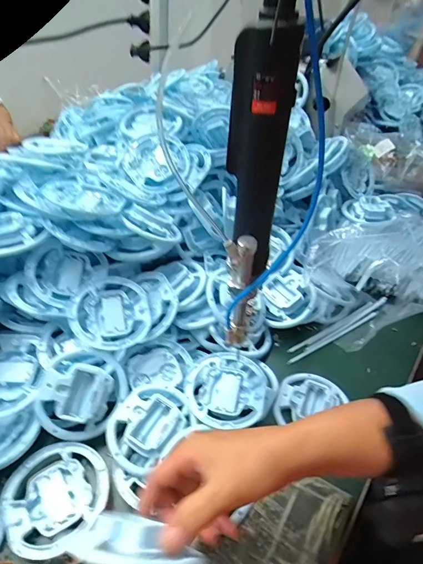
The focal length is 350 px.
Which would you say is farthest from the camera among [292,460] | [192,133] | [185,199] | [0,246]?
[192,133]

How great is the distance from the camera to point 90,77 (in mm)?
1058

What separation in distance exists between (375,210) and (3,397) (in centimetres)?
70.5

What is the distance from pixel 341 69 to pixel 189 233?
19.55 inches

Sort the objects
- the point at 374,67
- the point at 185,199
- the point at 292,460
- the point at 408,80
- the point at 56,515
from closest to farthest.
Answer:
1. the point at 292,460
2. the point at 56,515
3. the point at 185,199
4. the point at 374,67
5. the point at 408,80

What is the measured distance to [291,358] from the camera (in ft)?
1.761

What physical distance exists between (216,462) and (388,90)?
4.300 feet

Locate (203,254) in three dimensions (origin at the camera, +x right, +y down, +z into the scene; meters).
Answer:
(-0.013, -0.045, 0.566)

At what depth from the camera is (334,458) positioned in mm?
272

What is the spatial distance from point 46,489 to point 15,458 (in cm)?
4.9

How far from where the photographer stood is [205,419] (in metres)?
0.412

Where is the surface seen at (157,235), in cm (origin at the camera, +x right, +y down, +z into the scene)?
(-7.5, -6.5, 48.6)

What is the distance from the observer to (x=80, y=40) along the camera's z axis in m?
1.003

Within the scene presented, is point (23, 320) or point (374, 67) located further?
point (374, 67)

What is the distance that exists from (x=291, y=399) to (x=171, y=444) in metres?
0.167

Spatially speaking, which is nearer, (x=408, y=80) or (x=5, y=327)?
(x=5, y=327)

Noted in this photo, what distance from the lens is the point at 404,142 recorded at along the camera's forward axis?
2.902ft

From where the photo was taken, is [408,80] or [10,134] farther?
[408,80]

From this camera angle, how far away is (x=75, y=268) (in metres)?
0.495

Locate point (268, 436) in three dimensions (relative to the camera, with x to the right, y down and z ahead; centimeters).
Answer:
(4.6, 12.4, 27.8)

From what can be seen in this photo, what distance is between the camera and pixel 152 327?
0.477 m

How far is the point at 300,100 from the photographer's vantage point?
71.2 cm

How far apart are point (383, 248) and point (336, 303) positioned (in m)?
0.115
